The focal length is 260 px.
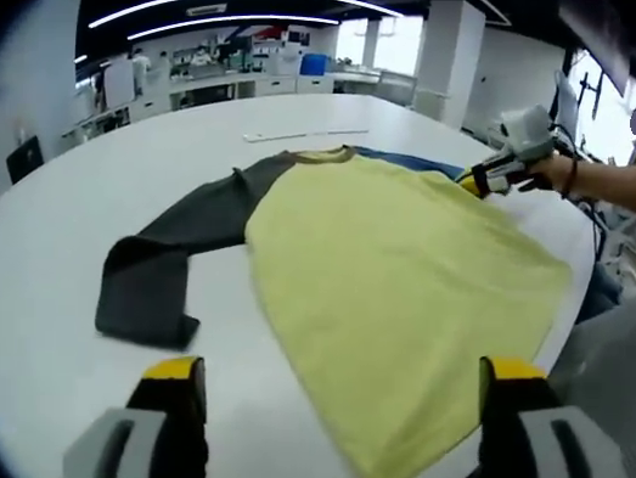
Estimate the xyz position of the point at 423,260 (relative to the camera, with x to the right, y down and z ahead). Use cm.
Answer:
(10.7, 2.1, 24.6)

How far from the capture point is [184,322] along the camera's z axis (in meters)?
0.18

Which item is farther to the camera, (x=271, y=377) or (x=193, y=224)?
(x=193, y=224)

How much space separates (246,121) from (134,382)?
655 millimetres

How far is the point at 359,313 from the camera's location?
19.5 cm

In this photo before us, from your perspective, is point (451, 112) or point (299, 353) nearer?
point (299, 353)

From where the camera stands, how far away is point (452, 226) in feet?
0.98

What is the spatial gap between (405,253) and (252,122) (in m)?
0.55

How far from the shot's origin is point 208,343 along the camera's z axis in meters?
0.17

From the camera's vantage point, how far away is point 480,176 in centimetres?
32.7

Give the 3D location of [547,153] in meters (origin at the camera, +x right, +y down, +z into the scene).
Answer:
(0.310, -0.126, 0.236)

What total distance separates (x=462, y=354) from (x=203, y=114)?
2.967 ft

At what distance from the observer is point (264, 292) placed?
208 millimetres

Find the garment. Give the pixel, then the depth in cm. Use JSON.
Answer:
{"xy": [390, 271], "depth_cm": 23.2}

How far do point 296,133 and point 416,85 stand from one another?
253.8 centimetres

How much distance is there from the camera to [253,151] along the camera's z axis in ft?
1.48

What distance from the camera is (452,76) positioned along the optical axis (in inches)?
118.12

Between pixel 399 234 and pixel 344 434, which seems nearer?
pixel 344 434

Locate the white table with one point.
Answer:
(24, 296)
